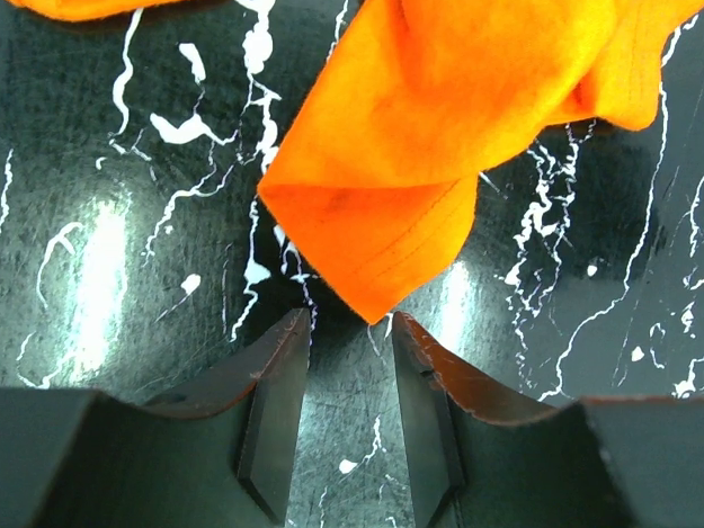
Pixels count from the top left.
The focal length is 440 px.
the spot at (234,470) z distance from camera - 0.07 metres
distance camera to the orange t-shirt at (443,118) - 0.12 metres
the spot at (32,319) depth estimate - 0.13 metres
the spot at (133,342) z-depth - 0.14 metres
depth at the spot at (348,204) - 0.14 metres
